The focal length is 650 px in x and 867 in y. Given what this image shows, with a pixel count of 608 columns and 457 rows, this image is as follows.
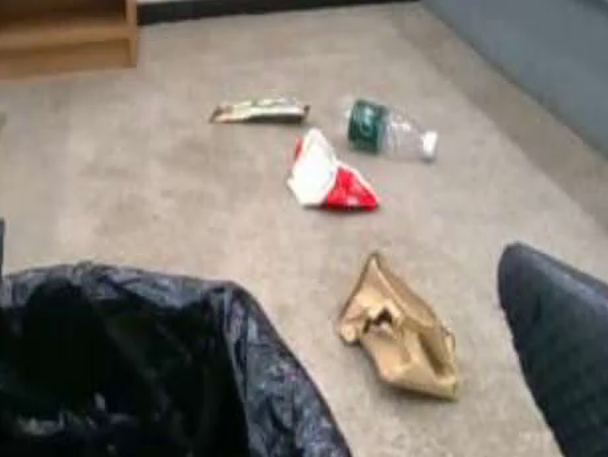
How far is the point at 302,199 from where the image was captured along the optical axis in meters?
1.036

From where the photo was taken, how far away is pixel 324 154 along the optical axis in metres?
1.030

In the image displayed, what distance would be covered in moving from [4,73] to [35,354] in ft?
4.393

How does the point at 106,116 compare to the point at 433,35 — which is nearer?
the point at 106,116

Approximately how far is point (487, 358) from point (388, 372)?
136 millimetres

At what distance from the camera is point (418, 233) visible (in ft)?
3.210

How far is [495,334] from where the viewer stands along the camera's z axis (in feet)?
2.627

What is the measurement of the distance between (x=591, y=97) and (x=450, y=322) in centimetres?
53.6

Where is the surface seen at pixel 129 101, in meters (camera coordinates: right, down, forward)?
(-0.382, -0.208, 1.372)

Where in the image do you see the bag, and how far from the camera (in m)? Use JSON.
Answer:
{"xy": [255, 451], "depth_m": 0.275}

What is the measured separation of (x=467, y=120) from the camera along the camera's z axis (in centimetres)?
130.3

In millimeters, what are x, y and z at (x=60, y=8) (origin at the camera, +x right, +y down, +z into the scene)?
(-645, -438, 1643)

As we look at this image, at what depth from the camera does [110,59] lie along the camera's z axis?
1.537 metres

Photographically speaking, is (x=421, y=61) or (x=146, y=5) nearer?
(x=421, y=61)

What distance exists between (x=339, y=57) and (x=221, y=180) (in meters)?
0.592

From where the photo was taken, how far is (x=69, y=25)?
154.6 centimetres

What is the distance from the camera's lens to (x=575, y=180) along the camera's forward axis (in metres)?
1.108

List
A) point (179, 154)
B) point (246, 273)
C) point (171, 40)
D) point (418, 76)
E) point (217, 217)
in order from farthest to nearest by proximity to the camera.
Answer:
1. point (171, 40)
2. point (418, 76)
3. point (179, 154)
4. point (217, 217)
5. point (246, 273)
